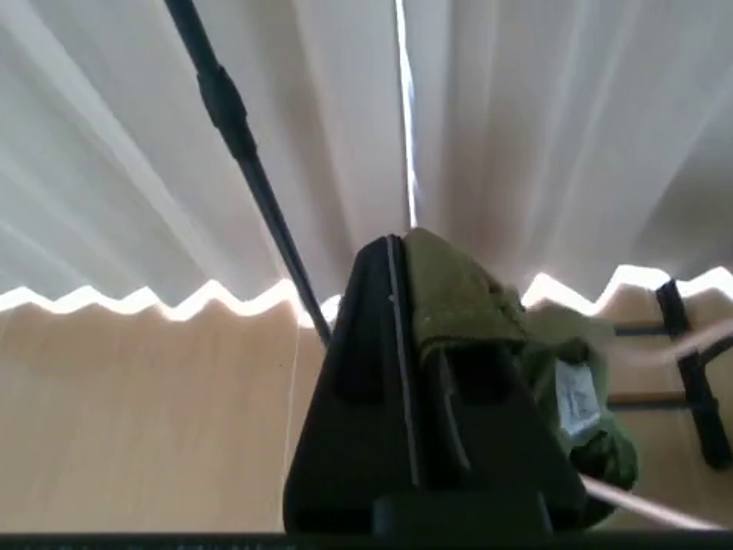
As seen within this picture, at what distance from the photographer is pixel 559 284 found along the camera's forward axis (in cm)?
112.0

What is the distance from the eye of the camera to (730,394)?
1018 mm

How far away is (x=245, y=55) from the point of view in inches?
23.33

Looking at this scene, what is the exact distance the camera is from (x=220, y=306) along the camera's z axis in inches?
50.75

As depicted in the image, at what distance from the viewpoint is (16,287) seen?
130.4 cm

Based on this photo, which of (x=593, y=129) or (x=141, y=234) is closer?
(x=593, y=129)

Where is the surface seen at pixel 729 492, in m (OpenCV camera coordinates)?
(0.688, 0.414, 0.939)

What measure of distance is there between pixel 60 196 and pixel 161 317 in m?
0.480

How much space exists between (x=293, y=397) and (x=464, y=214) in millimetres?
579

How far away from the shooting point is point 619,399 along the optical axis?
3.447 feet

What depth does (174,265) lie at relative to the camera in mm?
1167

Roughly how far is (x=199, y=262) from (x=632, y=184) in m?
0.900

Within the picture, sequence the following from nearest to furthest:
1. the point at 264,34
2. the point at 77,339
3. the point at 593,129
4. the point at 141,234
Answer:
the point at 264,34 < the point at 593,129 < the point at 141,234 < the point at 77,339

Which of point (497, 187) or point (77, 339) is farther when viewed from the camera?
point (77, 339)

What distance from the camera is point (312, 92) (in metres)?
0.688

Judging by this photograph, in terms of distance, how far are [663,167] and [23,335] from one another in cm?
152.1

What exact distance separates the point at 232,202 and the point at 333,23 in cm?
41.2

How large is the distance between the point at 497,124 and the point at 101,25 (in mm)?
516

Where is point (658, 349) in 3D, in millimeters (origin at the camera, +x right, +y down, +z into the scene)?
(640, 162, 1086)

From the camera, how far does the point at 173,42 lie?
581 millimetres

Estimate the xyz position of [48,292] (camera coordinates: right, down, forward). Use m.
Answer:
(-0.845, 0.046, 1.304)

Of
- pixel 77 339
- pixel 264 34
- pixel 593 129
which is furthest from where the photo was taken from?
pixel 77 339

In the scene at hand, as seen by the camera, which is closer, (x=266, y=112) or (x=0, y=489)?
(x=266, y=112)
